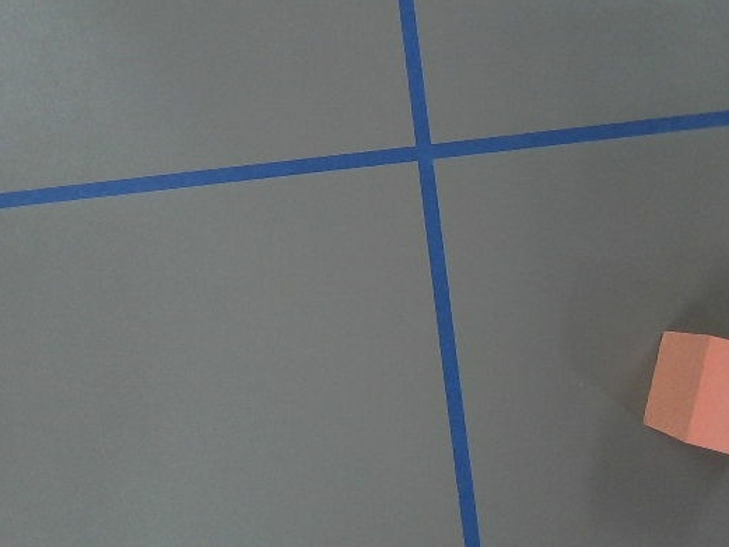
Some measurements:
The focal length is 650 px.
Camera-to-surface at (246, 521) range, in millimetres? Format: JSON
=> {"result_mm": 413}
Depth of the surface at (269, 354) from the viewer, in millimetres? Format: JSON
=> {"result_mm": 418}
Work out how far the surface at (701, 297) is from the camera's viewpoint. [millimetres] Format: JSON
=> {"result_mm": 416}
camera to the surface at (69, 147) distance pls
[millimetres] Format: JSON
=> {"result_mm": 428}
What's the camera's distance to the surface at (192, 528), in millimetres? Format: JSON
=> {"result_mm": 413}
Find the depth of the surface at (434, 200). [millimetres] Format: JSON
=> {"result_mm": 422}
